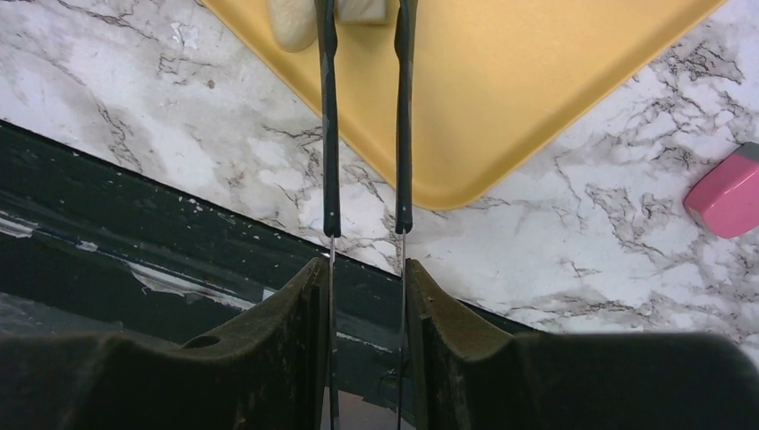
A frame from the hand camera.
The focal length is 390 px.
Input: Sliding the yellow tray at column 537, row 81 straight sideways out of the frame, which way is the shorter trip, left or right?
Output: Right.
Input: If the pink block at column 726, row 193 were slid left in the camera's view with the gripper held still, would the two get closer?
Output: Yes.
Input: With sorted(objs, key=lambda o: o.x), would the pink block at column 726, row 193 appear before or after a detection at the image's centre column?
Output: After.
